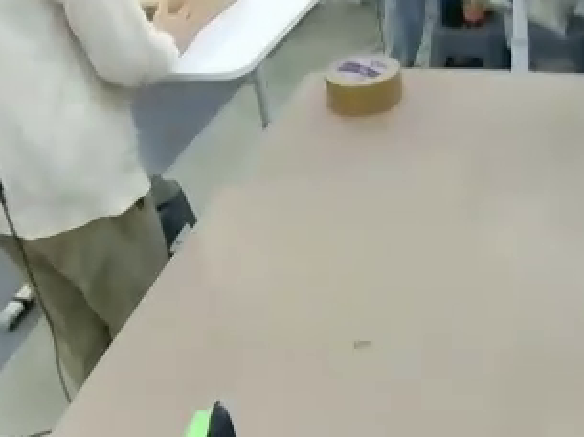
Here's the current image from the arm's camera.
Operator: the brown tape roll how wide
No need to be exact. Use a full sentence.
Robot: The span of the brown tape roll from edge to edge is 105 millimeters.
Operator: What is the Euclidean distance between the white sleeve near (x=127, y=50) and the brown tape roll near (x=362, y=81)? No need to be exact. Use a full sentence.
Robot: The Euclidean distance from the white sleeve near (x=127, y=50) to the brown tape roll near (x=362, y=81) measures 327 millimeters.
